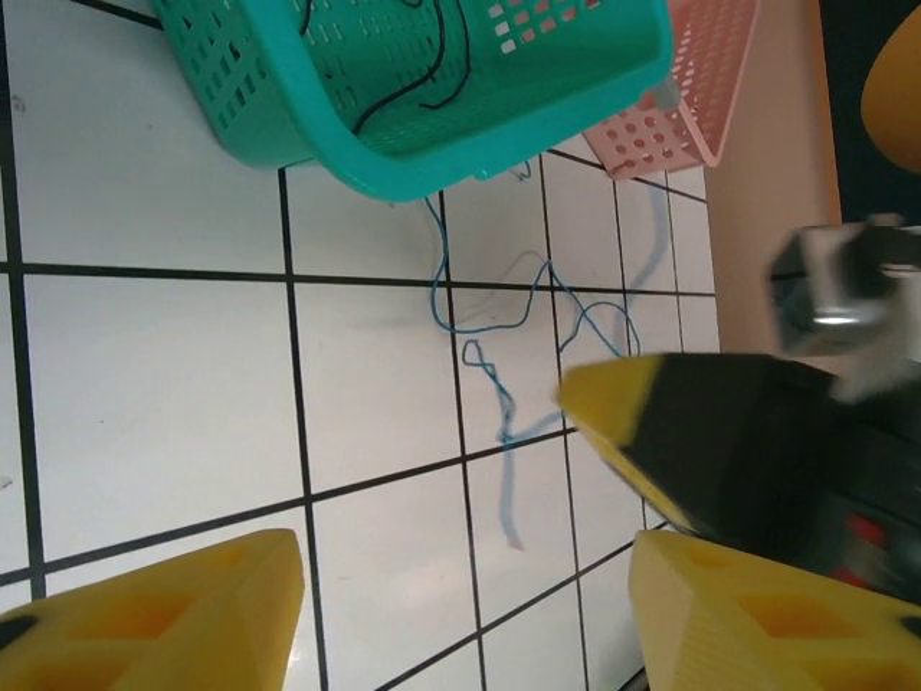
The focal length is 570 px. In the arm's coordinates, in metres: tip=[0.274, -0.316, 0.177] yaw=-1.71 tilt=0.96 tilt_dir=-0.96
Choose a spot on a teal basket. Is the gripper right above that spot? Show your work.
Teal basket: at (331, 151)
Spot straight below the gripper: (136, 482)
Gap right in the picture ≈ 0.010 m
Gap up in the picture ≈ 0.094 m
Picture right, in the arm's axes = (cos(yaw), sin(yaw)) = (cos(-1.71), sin(-1.71)) = (-0.139, -0.990)
Picture up, in the arm's axes = (-sin(yaw), cos(yaw)) = (0.990, -0.139)
Move = gap right × picture right + gap up × picture up = 0.010 × (-0.139, -0.990) + 0.094 × (0.990, -0.139) = (0.092, -0.023) m
Goal = tip + move = (0.274, -0.316) + (0.092, -0.023) = (0.366, -0.339) m
Length of the move = √(0.092² + (-0.023)²) = 0.095 m
Lined up (within 0.02 m)? 0.095 ≥ 0.02, so no
